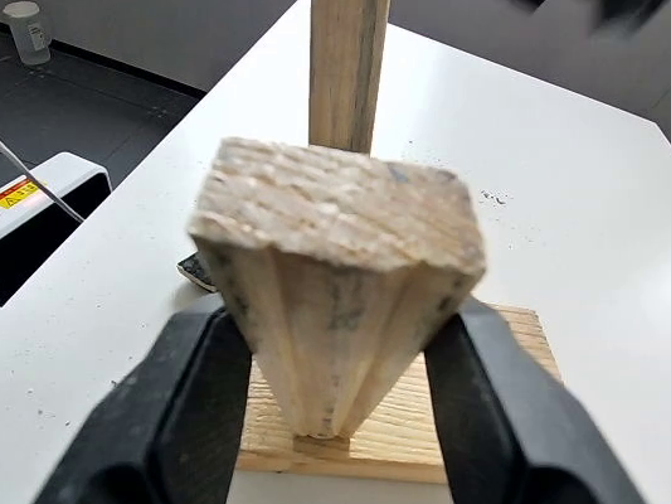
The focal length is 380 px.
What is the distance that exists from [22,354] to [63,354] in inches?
0.88

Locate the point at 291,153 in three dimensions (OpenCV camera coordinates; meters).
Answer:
(-0.008, -0.017, 0.069)

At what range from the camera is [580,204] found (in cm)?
44.5

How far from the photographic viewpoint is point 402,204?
6.4 centimetres

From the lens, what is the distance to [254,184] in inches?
2.50

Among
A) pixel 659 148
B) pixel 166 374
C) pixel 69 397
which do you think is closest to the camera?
pixel 166 374

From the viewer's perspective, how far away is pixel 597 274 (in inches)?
14.55

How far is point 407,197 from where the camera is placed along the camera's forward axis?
65 millimetres

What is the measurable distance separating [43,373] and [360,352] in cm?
23.9

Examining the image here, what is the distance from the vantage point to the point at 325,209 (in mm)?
62

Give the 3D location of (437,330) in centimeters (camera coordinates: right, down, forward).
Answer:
(2.1, 1.6, 7.6)

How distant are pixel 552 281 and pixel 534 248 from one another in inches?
1.62

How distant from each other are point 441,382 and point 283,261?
4.4 centimetres

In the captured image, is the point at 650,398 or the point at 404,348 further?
the point at 650,398

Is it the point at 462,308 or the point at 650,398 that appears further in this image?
the point at 650,398

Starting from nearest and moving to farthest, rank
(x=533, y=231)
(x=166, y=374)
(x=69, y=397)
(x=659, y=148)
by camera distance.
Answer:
(x=166, y=374), (x=69, y=397), (x=533, y=231), (x=659, y=148)

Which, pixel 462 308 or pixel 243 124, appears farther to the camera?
pixel 243 124

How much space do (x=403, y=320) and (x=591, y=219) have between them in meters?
0.46

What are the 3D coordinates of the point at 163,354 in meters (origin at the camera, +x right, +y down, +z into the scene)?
(-0.030, 0.018, 0.067)

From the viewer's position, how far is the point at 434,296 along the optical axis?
6.3 centimetres

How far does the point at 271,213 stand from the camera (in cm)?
6.0

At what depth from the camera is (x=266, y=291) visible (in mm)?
65

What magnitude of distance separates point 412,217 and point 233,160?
0.104 ft
